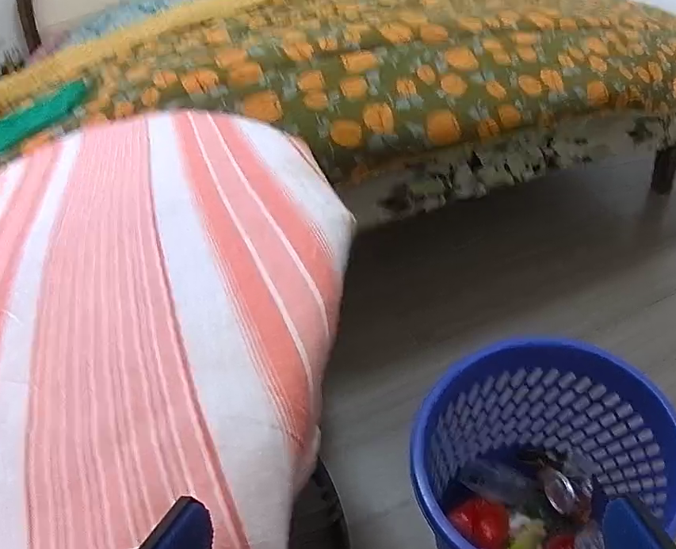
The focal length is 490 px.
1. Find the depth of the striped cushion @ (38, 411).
Around 183 mm.
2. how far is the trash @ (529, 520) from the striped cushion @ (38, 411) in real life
Around 512 mm.
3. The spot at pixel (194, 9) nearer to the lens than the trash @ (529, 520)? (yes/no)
No.
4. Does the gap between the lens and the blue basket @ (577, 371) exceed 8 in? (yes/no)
Yes.
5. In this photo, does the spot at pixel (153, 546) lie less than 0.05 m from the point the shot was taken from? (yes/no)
No.
